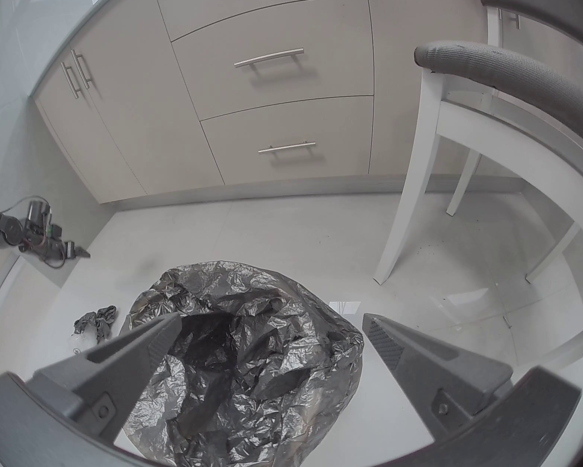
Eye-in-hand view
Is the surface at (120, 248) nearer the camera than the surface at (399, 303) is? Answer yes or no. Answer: No.
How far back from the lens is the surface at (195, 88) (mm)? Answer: 366
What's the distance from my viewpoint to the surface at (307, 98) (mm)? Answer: 391
